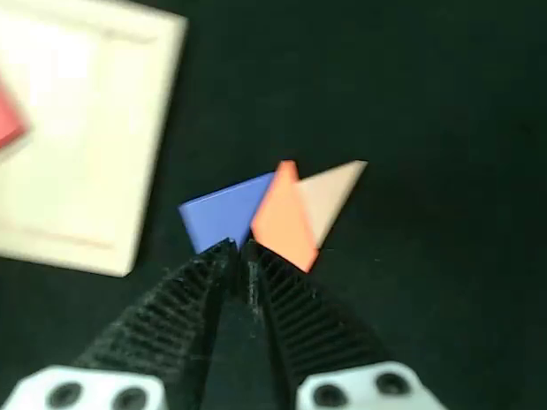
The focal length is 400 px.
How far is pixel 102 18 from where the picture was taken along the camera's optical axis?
0.598 feet

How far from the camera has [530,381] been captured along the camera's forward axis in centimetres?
23.0

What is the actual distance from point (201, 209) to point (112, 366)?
0.372 feet

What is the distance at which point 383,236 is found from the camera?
0.211 meters

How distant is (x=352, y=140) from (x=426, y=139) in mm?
38

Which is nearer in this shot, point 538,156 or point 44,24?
point 44,24

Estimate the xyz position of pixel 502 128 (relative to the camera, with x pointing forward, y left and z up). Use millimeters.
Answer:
(209, -117, 39)

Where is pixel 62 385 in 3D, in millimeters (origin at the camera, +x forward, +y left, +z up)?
(75, 39, -34)

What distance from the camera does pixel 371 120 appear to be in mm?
203

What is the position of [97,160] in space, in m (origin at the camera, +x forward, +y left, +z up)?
(0.192, 0.085, 0.022)

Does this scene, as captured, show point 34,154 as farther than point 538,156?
No

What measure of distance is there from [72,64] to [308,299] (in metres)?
0.160

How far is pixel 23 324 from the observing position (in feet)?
0.656

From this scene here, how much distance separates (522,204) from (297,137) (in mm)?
125

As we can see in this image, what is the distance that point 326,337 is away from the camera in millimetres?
91

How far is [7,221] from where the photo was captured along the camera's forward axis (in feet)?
0.631

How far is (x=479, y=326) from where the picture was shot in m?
0.222

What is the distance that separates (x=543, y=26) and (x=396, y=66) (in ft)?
0.261

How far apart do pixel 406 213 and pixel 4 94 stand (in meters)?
0.203

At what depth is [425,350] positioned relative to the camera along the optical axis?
22.1 cm
